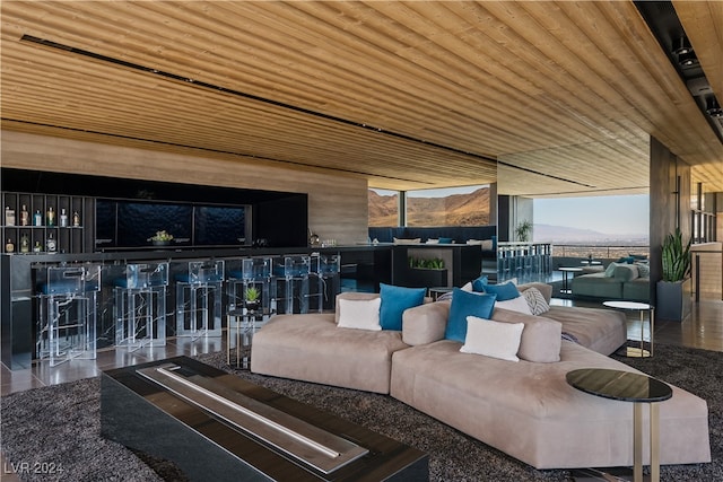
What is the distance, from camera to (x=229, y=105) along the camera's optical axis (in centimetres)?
514

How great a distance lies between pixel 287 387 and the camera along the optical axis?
414cm

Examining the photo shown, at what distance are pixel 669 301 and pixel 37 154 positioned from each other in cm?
967

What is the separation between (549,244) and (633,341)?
108 inches

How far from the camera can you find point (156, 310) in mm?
6094

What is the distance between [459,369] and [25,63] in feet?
13.8

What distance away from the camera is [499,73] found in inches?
167

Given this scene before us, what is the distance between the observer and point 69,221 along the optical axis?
7.32 meters

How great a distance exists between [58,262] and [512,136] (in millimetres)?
6151

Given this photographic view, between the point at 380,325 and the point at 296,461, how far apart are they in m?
2.77

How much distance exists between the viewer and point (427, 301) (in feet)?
16.4

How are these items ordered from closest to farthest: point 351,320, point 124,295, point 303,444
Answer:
point 303,444 → point 351,320 → point 124,295

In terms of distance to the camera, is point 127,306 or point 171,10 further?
point 127,306

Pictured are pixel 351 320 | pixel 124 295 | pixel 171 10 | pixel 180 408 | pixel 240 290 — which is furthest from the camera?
pixel 240 290

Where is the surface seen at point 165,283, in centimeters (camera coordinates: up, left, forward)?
(-55, 250, 598)

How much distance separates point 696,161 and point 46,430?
1119cm

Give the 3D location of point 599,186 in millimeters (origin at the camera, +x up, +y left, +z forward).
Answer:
(904, -3964, 7832)

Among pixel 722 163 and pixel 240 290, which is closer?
pixel 240 290

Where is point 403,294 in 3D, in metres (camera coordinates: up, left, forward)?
(-0.52, -0.42, 4.61)

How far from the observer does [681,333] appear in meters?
6.32

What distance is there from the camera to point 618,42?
11.8 feet

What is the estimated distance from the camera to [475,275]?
1059cm
